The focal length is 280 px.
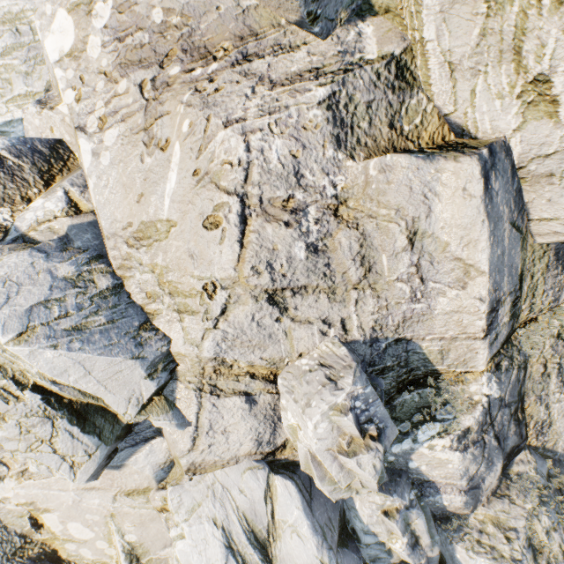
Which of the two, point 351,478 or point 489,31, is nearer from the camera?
point 489,31

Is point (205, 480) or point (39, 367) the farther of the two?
point (205, 480)

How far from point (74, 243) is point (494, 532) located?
14415mm

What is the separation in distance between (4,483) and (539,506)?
15.5 m

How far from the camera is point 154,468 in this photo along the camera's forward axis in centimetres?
802

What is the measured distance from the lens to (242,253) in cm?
621

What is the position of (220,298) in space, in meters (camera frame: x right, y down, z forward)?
(-1.39, 0.37, 6.40)

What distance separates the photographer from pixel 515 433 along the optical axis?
29.1 feet

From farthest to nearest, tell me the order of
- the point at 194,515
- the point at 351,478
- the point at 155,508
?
1. the point at 155,508
2. the point at 194,515
3. the point at 351,478

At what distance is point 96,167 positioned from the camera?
6.59 m

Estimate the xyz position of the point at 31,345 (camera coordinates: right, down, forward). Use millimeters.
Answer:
(-5261, 1322, 5918)

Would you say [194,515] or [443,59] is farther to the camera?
[194,515]

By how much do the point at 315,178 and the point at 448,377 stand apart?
6388 mm

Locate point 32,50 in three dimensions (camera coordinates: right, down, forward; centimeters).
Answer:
(-808, -749, 912)

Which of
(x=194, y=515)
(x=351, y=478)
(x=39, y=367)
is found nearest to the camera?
(x=39, y=367)

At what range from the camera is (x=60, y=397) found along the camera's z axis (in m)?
6.65

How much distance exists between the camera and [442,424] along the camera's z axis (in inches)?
301

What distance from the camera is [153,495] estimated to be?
8.11 meters

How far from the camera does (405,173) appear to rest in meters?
5.74

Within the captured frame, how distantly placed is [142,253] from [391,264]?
5.87 m

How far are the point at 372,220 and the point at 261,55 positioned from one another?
4102 mm

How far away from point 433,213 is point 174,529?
10.4m

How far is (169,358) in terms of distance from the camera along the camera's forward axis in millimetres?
6934
